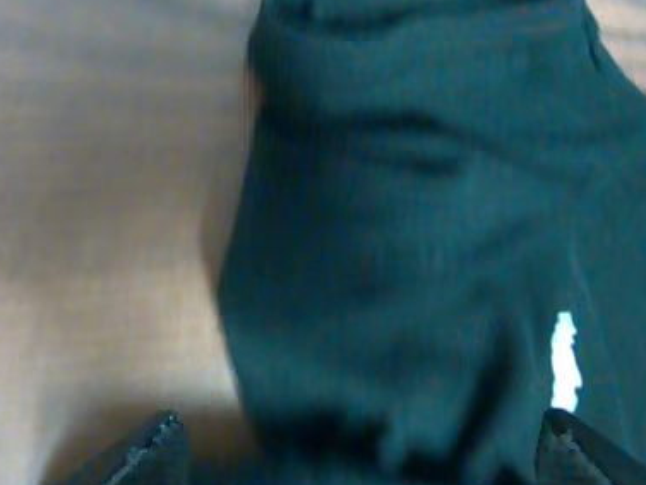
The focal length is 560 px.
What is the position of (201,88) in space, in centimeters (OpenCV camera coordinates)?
(-4.1, -5.2, 19.1)

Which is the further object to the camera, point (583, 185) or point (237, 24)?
point (583, 185)

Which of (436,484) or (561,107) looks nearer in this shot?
(436,484)

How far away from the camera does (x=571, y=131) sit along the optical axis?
0.222 metres

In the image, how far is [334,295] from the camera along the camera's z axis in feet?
0.623

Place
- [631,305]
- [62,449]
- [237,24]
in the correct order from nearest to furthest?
[62,449] < [237,24] < [631,305]

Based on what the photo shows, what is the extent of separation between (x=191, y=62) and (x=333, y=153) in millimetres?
57

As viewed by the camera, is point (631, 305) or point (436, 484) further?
point (631, 305)

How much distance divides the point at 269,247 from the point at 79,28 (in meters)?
0.095

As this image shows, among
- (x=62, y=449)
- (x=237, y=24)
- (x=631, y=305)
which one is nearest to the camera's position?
(x=62, y=449)

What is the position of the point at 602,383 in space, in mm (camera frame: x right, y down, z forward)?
(109, 55, 211)

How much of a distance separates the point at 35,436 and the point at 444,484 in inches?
5.11

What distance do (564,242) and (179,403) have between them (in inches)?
6.07

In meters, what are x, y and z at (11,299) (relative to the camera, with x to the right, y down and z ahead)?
(-0.093, 0.017, 0.170)

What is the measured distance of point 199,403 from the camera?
0.583ft

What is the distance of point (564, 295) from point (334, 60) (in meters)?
0.125

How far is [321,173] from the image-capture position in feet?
0.641

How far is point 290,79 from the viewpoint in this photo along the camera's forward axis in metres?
0.197

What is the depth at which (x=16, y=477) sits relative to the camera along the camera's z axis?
16.4cm

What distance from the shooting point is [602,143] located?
0.225 metres

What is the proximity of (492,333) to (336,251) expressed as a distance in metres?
0.065

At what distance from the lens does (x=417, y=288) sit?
0.197 meters

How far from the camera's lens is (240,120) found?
0.632ft
